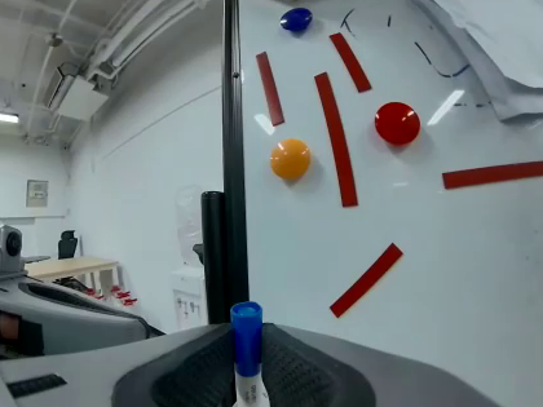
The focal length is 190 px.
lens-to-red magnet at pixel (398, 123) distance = 95 mm
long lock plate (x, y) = No long lock plate in this image
